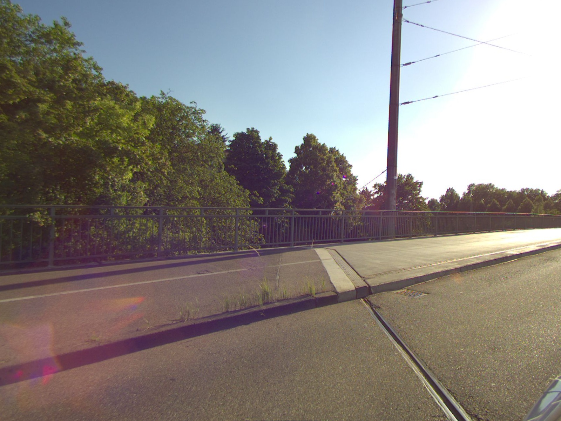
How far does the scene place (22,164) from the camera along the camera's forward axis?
7245mm

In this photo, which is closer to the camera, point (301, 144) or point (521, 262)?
point (521, 262)

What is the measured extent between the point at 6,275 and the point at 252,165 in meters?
29.0

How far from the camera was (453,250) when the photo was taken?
1121 cm

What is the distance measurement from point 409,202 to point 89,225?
48.6 meters

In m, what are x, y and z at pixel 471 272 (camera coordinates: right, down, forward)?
(4.77, 1.48, 8.60)

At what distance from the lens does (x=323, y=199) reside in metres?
45.4

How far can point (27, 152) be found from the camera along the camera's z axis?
923cm

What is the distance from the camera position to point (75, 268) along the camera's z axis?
7.11 metres

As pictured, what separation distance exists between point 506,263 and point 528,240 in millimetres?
6932

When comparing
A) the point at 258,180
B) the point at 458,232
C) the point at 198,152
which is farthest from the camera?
the point at 258,180

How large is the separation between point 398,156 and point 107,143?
11.8 metres

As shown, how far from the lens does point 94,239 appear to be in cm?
841

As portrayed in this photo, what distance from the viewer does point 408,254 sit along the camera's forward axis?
32.8 ft

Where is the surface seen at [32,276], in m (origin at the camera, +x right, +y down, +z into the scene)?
(-4.33, 1.12, 6.18)

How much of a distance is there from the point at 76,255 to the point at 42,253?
67cm

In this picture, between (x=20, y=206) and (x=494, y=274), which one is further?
(x=494, y=274)

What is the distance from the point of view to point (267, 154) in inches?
1410

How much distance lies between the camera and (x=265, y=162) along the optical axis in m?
36.3

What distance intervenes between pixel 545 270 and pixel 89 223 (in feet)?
37.0

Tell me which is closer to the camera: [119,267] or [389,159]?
[119,267]

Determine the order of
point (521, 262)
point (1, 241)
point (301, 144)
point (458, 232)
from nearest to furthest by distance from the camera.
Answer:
point (1, 241) < point (521, 262) < point (458, 232) < point (301, 144)

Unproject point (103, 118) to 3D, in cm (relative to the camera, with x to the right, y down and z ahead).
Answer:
(-478, -239, 947)
